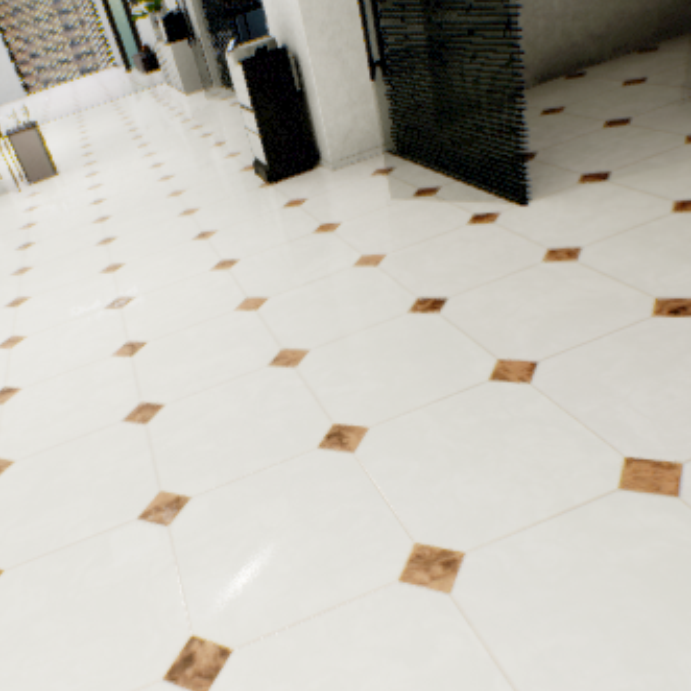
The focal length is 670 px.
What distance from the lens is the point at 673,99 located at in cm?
540

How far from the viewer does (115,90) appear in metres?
15.5

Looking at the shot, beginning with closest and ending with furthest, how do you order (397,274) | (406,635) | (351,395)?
(406,635)
(351,395)
(397,274)

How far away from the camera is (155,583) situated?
84.0 inches

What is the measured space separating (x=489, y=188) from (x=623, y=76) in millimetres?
2471

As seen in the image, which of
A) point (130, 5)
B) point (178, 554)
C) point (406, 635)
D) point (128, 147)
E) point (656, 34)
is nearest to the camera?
point (406, 635)

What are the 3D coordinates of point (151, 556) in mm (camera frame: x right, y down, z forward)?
(-696, 754, 2250)

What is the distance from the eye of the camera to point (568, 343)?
2905 millimetres

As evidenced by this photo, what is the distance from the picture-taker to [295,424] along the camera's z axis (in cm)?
277

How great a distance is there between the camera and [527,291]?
11.0ft

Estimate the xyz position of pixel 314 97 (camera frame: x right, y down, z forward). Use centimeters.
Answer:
(-30, -199, 564)

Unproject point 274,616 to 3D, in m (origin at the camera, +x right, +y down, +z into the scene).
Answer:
(-0.22, 0.82, 1.94)

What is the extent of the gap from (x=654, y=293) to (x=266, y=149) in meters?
3.65

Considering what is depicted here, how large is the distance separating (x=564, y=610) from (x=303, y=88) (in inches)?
197

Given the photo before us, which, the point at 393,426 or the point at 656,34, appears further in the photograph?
the point at 656,34

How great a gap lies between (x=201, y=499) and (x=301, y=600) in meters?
0.67

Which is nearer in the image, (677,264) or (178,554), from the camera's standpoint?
(178,554)

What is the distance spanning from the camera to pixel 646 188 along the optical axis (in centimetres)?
410

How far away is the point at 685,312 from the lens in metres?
2.94

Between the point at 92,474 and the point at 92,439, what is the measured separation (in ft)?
0.94

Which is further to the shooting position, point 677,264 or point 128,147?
point 128,147

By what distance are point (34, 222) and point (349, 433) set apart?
5.51m

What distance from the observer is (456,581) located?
1947 mm
